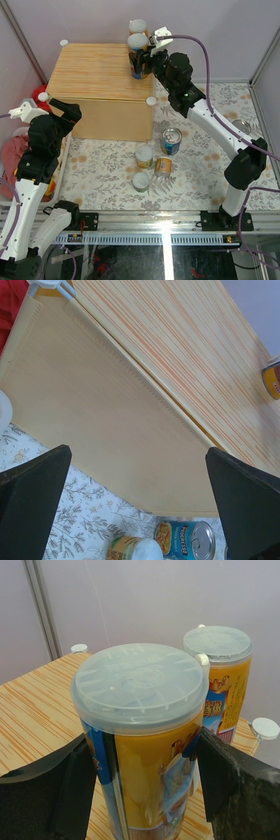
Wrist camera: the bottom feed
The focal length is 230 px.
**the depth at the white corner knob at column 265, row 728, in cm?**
In camera coordinates, the white corner knob at column 265, row 728 has a depth of 30.6 centimeters.

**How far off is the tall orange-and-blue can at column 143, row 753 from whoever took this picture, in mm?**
The estimated depth of the tall orange-and-blue can at column 143, row 753 from the camera is 101 millimeters.

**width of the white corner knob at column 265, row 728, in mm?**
The white corner knob at column 265, row 728 has a width of 37 millimeters.

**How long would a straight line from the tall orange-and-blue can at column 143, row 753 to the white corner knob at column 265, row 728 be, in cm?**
A straight line from the tall orange-and-blue can at column 143, row 753 to the white corner knob at column 265, row 728 would be 25.8 centimeters long.

